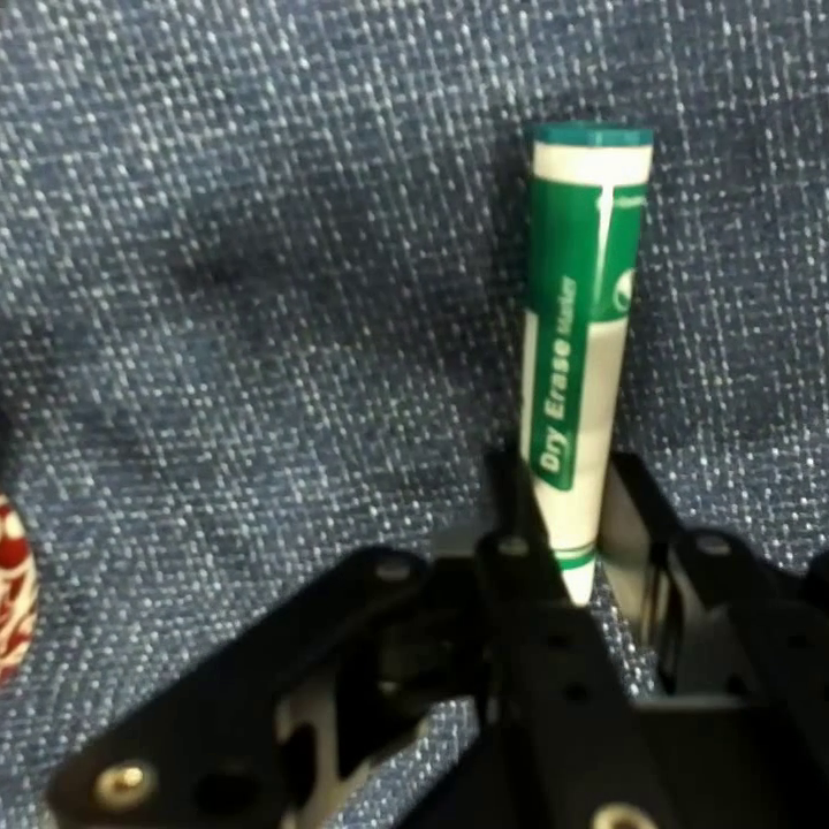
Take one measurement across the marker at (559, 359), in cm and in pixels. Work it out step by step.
True size ≈ 1.8 cm
Endpoints: (522, 354), (620, 368)
Size in the image = sqrt((620 - 522)^2 + (368 - 354)^2) = 99 px
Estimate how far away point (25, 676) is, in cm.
19.1
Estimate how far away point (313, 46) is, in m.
0.144
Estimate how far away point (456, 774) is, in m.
0.087
